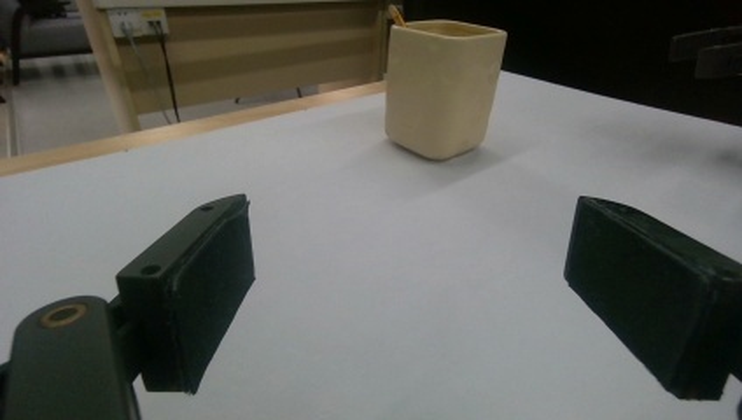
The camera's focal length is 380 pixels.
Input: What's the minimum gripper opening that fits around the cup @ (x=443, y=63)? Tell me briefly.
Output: The real-world width of the cup @ (x=443, y=63) is close to 3.8 inches.
